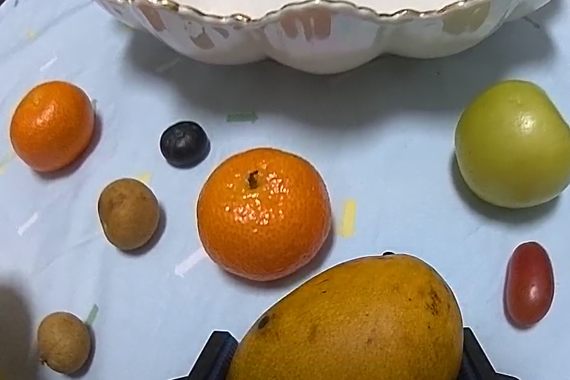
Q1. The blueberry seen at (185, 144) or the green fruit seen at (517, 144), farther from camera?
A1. The blueberry.

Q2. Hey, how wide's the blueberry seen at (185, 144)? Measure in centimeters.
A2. Approx. 2.1 cm.

